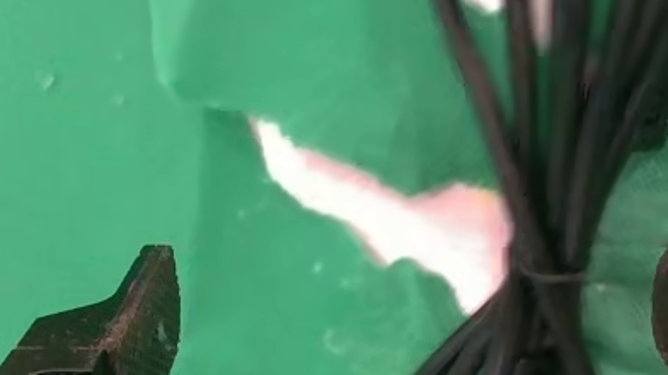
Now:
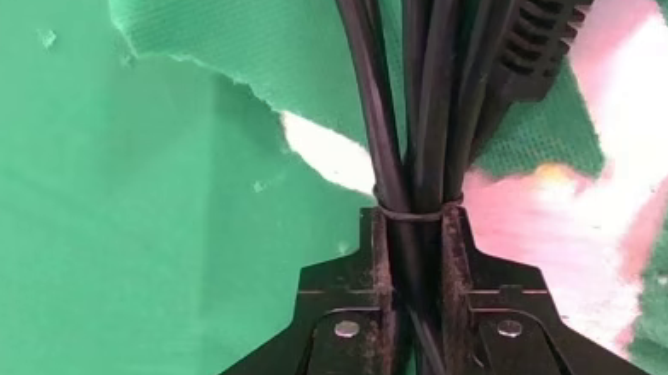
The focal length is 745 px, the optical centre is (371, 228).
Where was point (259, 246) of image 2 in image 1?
[243, 267]
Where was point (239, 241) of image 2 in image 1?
[224, 262]
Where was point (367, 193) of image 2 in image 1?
[339, 216]
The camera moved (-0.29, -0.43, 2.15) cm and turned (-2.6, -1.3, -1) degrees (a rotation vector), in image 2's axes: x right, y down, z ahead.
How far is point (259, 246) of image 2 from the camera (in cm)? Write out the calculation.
Same point in image 1: (243, 267)
Lens distortion: small
Corrected for the turn = (243, 267) rotated by (2.6, 1.3, 1) degrees = (260, 231)
Shift in y = 231 - 246 = -15 px
Pixels from centre = 231 - 228 = 3 px
Depth = (focal length × move down - pixels from centre × move ahead) / shift = (745 × (-0.43) - 3 × 2.15) / (-15) = (-320.35 - 6.45) / (-15) = -326.8 / (-15) = 21.8 cm
